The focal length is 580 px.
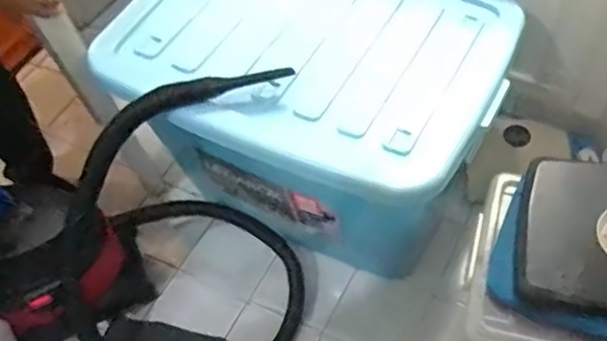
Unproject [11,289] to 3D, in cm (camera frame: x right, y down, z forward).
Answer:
(-58.7, 24.8, 128.8)

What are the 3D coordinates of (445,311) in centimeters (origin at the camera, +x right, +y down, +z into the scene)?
(33.8, 33.7, 132.6)

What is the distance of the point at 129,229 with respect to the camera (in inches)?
55.83

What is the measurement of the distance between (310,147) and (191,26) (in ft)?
1.23

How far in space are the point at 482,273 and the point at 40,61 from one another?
152.6cm

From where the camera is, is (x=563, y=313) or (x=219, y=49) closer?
(x=563, y=313)

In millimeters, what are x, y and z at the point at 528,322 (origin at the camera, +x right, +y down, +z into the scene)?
(398, 271, 961)

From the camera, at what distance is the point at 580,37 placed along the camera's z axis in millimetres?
1273

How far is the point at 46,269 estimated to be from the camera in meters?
1.27

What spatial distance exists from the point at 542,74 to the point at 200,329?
104.5 centimetres

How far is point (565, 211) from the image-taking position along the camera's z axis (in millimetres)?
1010

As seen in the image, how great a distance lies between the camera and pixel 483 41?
1102 millimetres

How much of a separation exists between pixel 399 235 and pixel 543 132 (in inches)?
20.79

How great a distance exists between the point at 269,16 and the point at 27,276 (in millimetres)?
727

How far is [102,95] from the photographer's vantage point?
1275 mm

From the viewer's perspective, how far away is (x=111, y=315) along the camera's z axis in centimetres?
139.7

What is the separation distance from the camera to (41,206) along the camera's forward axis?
4.098 ft

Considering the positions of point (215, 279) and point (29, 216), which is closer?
point (29, 216)

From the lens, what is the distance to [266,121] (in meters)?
1.11

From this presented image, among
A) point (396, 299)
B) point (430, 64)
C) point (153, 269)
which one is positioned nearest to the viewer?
point (430, 64)

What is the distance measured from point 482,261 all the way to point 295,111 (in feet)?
1.47

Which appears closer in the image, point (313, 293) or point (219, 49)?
point (219, 49)

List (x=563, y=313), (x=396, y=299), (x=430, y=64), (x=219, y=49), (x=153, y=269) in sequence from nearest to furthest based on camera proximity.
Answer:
(x=563, y=313), (x=430, y=64), (x=219, y=49), (x=396, y=299), (x=153, y=269)
